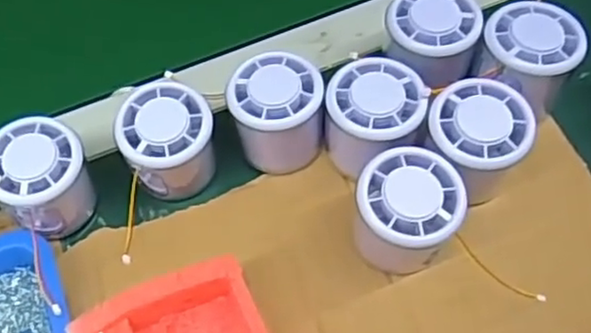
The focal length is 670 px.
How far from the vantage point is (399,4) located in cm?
42.2

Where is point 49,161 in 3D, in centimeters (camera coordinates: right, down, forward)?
(-14.2, -0.3, 37.4)

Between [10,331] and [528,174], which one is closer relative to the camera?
[10,331]

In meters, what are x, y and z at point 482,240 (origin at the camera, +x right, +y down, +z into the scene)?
(0.113, 0.045, 0.416)

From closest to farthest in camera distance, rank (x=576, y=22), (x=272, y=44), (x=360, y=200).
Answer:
(x=360, y=200)
(x=576, y=22)
(x=272, y=44)

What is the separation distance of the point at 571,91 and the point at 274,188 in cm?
21.4

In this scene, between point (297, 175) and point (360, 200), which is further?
point (297, 175)

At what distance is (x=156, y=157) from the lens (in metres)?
0.380

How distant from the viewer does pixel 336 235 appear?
0.406 meters

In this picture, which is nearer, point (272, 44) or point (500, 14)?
point (500, 14)

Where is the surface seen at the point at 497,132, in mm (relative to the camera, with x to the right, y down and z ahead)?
(110, -19, 374)

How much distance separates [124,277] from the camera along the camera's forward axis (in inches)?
15.76

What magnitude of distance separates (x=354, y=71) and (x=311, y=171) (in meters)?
0.070

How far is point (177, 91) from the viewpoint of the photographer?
0.395 metres

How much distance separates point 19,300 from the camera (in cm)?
38.8

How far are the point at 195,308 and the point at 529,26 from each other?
257 mm

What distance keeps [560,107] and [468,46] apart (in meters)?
0.101

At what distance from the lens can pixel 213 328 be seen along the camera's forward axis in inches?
14.70

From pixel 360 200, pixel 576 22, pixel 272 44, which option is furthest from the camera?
pixel 272 44

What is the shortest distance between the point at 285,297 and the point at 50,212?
0.148 metres

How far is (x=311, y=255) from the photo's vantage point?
0.403 metres

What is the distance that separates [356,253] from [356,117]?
0.082 m

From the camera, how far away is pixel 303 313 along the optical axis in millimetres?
391
